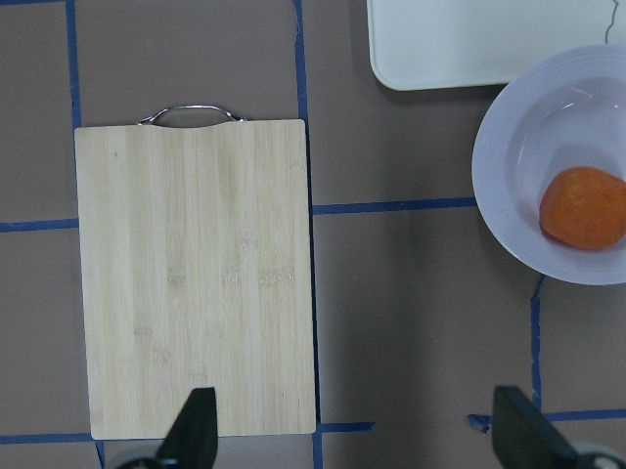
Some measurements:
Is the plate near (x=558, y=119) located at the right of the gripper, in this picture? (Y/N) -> Y
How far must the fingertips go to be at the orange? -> 37.1 cm
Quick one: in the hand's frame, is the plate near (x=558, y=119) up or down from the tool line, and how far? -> up by 14.0 cm
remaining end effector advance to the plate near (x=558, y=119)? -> 31.4 cm
